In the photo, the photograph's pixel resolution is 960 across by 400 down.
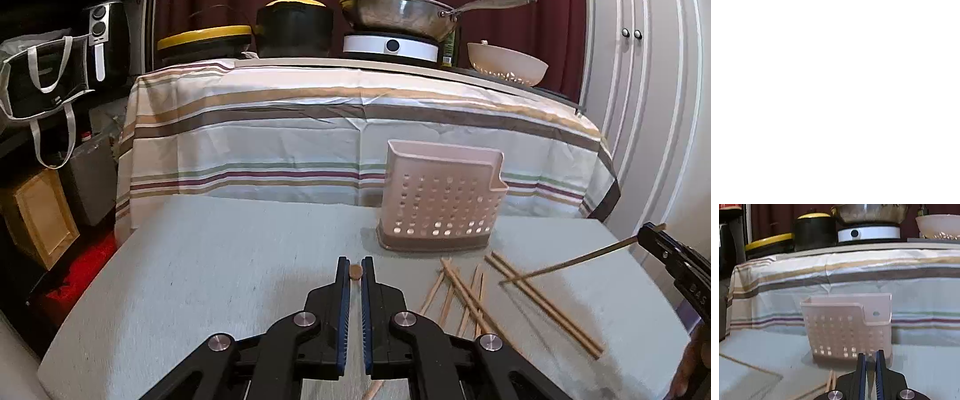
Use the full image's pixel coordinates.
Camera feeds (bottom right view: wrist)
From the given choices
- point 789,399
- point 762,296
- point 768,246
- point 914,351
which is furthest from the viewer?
point 768,246

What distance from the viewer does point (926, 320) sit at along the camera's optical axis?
1.621ft

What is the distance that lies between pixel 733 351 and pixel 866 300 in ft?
1.49

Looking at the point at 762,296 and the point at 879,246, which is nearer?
the point at 879,246

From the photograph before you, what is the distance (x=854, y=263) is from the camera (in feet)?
1.82

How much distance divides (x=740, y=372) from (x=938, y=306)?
0.57 metres

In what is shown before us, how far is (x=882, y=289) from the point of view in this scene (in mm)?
528

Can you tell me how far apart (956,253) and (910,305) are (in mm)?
200

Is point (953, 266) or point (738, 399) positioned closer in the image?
point (738, 399)

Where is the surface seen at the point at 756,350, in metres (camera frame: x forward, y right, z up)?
(0.517, -0.256, -0.141)

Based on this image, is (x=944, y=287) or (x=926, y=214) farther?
(x=926, y=214)

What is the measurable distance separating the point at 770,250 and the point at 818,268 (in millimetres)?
405

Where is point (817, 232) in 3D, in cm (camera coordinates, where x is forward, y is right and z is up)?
(78.5, -10.4, 30.7)

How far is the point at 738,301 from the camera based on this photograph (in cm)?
85.7

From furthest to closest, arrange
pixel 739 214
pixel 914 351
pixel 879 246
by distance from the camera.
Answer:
1. pixel 739 214
2. pixel 879 246
3. pixel 914 351

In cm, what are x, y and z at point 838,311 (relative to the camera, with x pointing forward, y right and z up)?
(36.0, -0.2, -1.8)

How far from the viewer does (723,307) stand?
948 mm

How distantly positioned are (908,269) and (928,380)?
0.30 meters

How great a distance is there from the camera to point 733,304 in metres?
0.86

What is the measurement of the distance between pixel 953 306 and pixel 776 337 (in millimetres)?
549

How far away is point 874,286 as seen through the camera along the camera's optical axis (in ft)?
1.76

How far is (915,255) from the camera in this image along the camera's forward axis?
0.48 m

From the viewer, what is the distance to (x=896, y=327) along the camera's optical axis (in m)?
0.54
